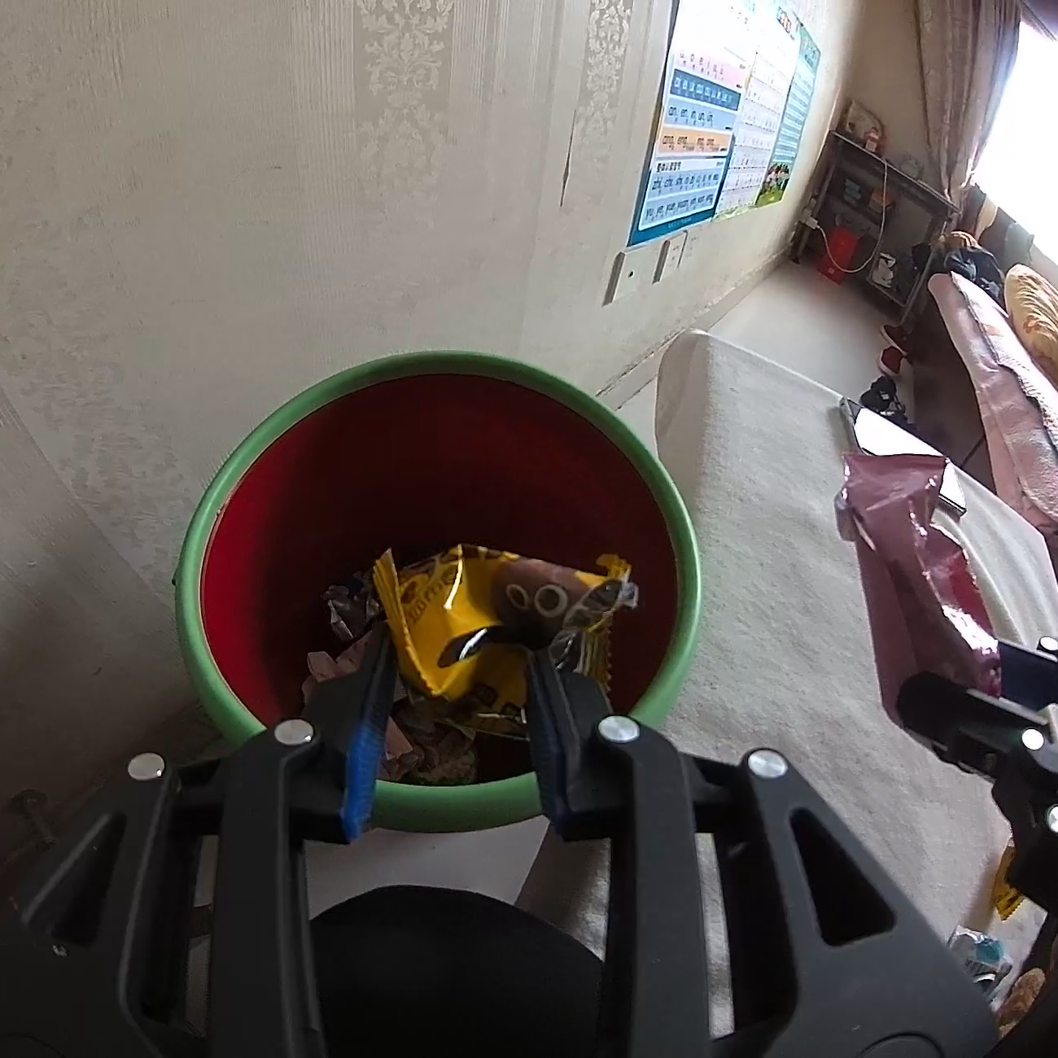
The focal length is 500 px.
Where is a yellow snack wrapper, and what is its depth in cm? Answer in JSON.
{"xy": [469, 611], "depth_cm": 10.6}
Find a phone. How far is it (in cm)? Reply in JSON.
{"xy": [872, 431], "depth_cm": 32.2}
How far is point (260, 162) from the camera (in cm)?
22.6
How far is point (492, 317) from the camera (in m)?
0.509
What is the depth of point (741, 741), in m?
0.191
